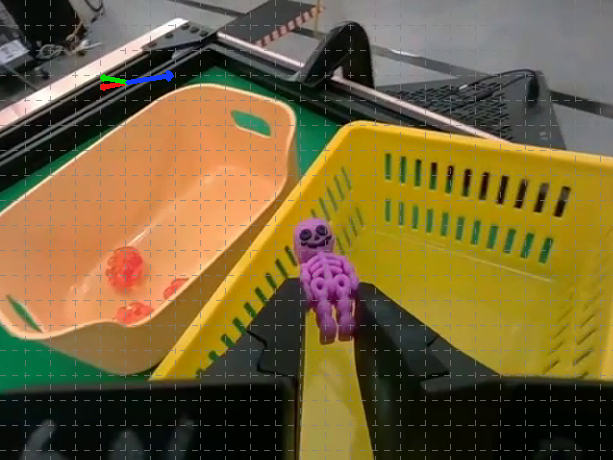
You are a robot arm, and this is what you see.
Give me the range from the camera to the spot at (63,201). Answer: That's 213 millimetres.
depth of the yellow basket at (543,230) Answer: I'd estimate 169 millimetres.
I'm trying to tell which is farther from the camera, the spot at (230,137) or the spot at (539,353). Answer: Farther: the spot at (230,137)
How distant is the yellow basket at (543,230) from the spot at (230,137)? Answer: About 181 millimetres apart.
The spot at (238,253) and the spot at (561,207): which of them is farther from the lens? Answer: The spot at (238,253) is further away.
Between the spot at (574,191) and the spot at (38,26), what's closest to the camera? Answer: The spot at (574,191) is the nearer one.
